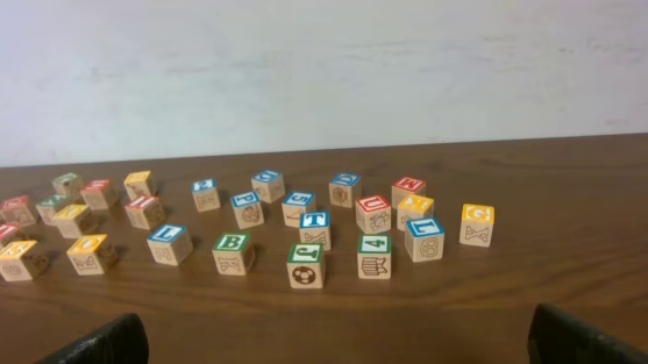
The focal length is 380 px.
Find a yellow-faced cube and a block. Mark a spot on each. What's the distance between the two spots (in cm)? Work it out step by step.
Yellow-faced cube: at (92, 254), depth ~ 37.5 cm
Block: at (306, 263), depth ~ 33.4 cm
Gap in the image plane ~ 21.7 cm
Depth gap = 37.5 - 33.4 = 4.1 cm
Distance = sqrt(gap in the image plane**2 + depth gap**2) = sqrt(21.7**2 + 4.1**2) = 22.1 cm
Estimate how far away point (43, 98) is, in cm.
60.7
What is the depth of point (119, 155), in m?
0.653
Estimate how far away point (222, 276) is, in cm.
37.2
